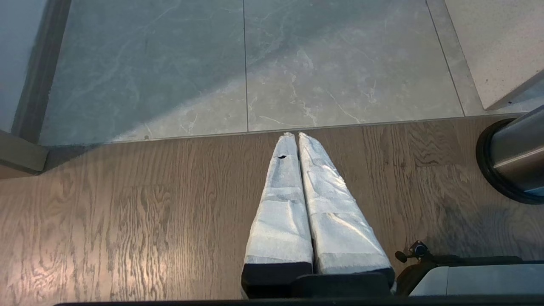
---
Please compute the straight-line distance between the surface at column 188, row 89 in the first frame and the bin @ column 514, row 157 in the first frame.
about 86.5cm

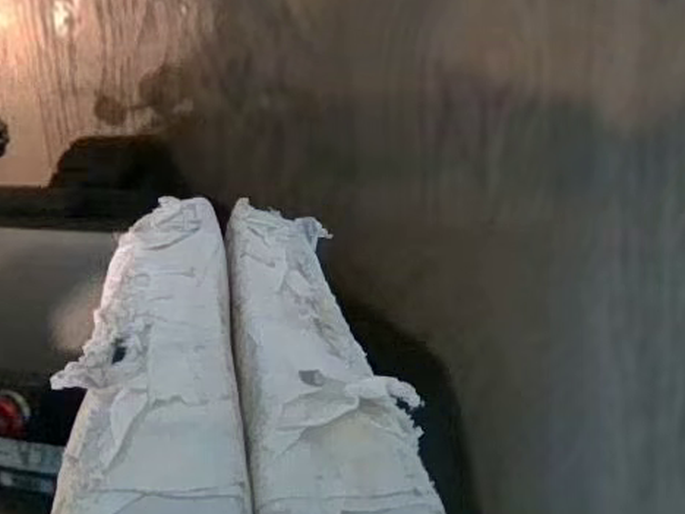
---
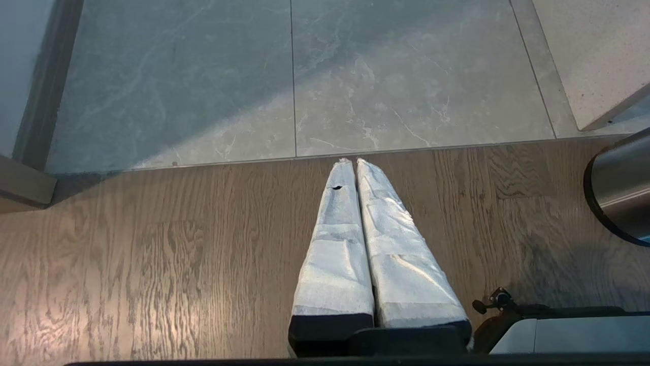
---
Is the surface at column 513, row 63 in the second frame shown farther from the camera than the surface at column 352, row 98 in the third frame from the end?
no

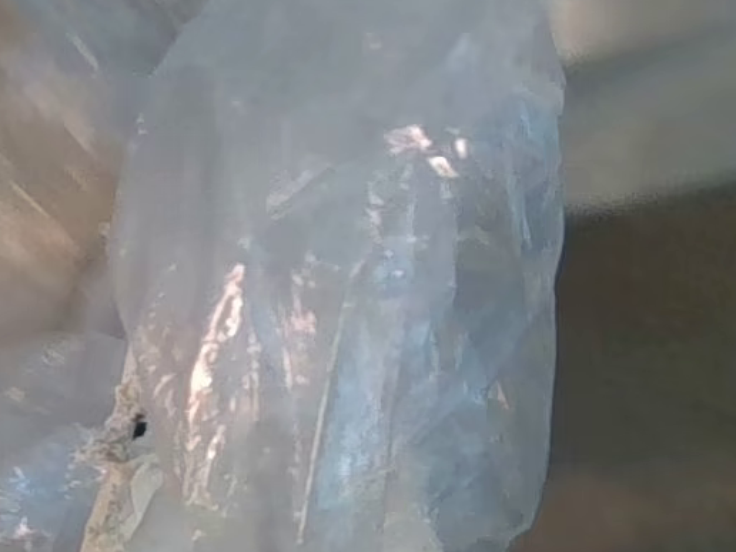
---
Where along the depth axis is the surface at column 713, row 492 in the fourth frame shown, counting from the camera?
about 81.1cm

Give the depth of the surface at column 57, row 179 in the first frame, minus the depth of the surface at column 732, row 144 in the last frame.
-16.5cm

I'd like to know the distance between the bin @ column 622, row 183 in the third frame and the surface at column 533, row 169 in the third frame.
about 15.6cm

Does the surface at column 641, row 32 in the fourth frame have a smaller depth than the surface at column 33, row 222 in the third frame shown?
no

